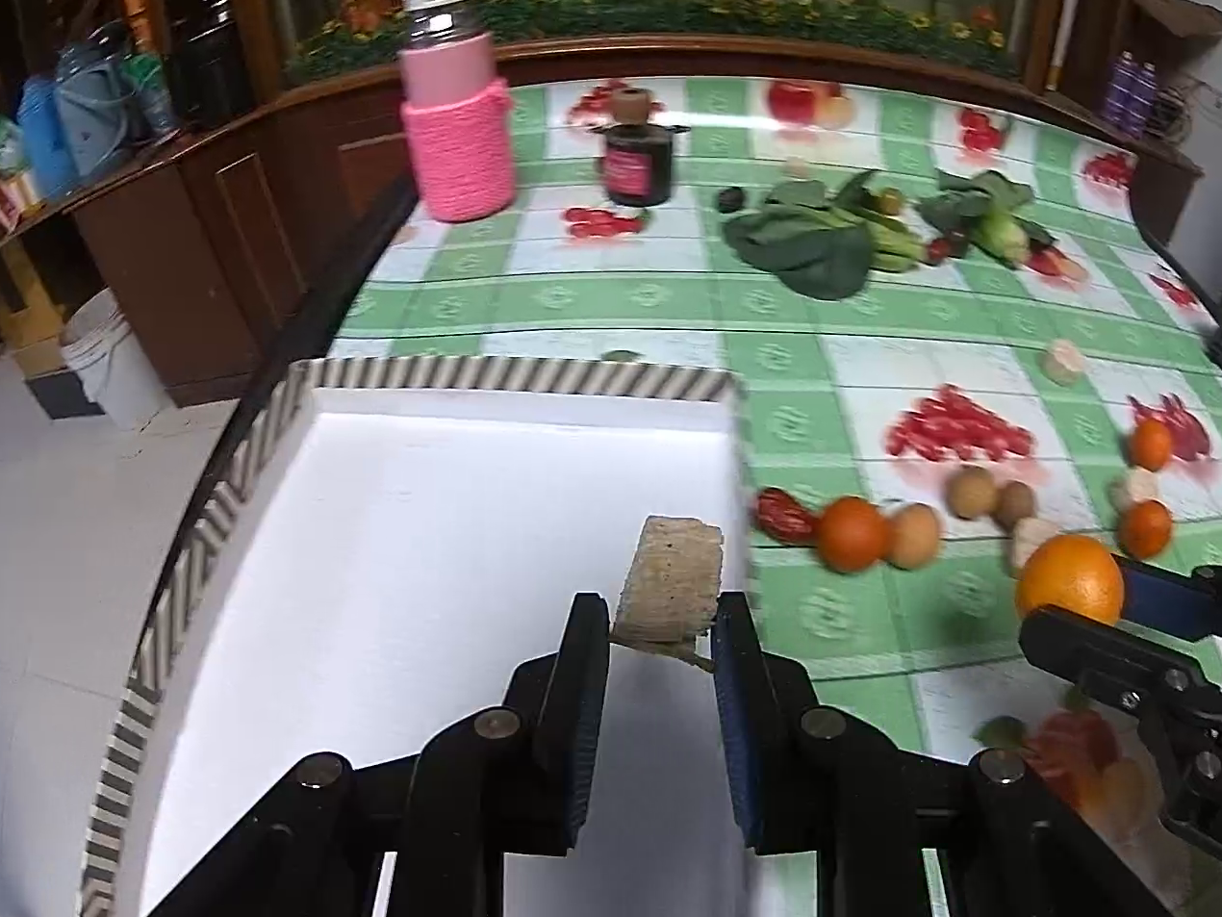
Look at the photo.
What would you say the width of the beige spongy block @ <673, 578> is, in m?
0.019
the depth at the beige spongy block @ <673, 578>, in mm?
114
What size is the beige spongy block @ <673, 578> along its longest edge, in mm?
28
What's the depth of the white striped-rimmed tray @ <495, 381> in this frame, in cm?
27.0
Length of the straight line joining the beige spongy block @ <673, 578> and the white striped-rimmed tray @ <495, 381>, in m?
0.184
